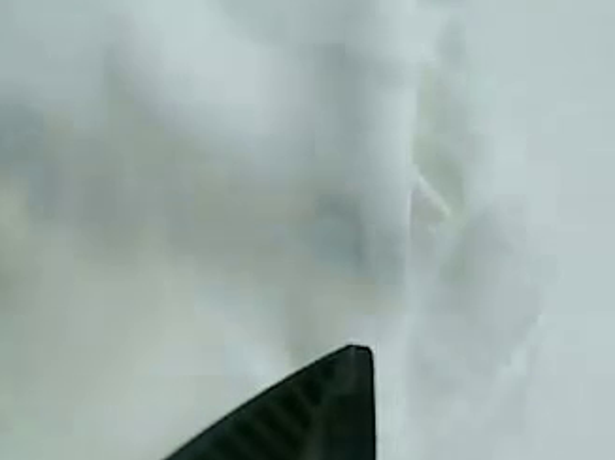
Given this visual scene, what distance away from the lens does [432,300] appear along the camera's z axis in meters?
0.207

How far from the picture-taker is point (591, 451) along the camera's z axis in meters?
0.215

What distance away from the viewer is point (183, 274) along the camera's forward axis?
0.198m

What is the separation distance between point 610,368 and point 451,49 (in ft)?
0.302

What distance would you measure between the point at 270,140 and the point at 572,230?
0.079 m

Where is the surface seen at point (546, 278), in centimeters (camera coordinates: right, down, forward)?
(6.0, 1.2, 21.0)

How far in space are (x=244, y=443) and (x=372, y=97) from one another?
0.372 ft

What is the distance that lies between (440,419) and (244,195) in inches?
2.90

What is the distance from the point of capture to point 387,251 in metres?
0.205

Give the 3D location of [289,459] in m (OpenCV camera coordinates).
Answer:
(-0.002, 0.029, 0.107)

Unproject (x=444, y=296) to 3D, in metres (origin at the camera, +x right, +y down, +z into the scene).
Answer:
(0.034, 0.017, 0.208)

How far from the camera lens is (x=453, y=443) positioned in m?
0.210

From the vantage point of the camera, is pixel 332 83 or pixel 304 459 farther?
pixel 332 83

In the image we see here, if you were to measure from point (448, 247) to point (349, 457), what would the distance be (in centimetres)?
9.2

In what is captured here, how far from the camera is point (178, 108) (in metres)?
0.196

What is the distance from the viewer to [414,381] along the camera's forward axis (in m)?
0.208

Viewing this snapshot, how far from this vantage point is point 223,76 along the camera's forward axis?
0.198 meters

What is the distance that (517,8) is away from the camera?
0.207 m

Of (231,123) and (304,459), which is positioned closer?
(304,459)

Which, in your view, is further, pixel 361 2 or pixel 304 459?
pixel 361 2

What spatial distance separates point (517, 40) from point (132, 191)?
0.099 meters
